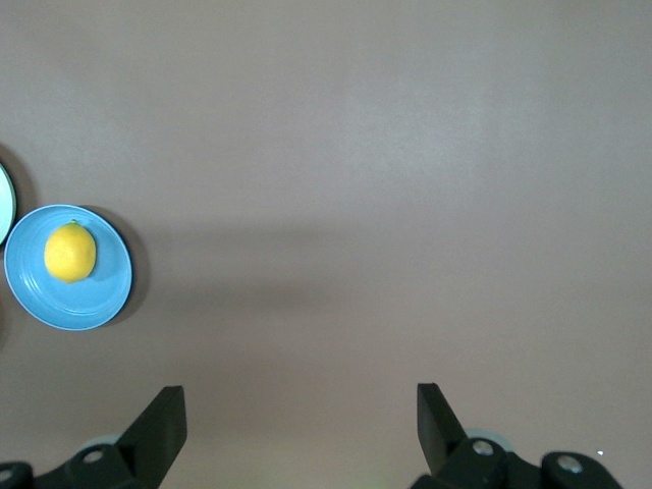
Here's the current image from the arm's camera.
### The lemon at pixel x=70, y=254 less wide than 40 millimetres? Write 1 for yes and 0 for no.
0

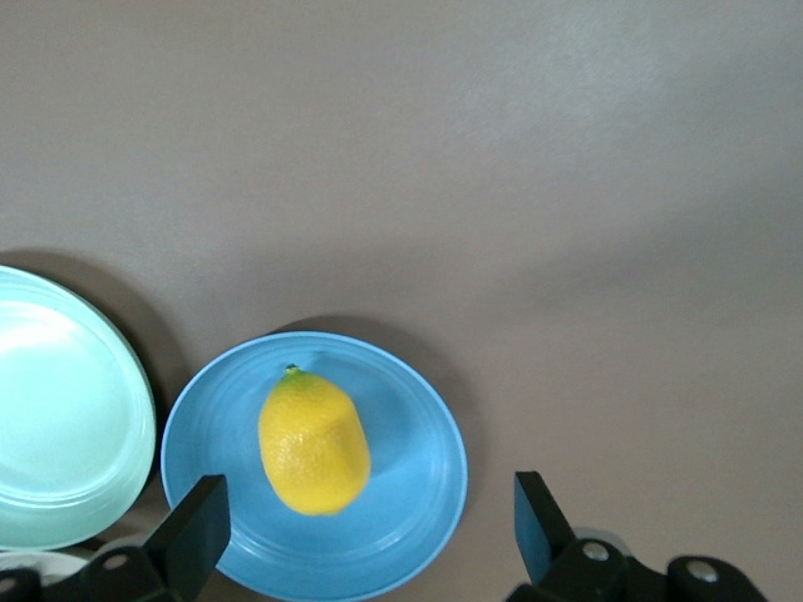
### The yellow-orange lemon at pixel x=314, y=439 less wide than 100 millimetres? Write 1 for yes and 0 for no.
1

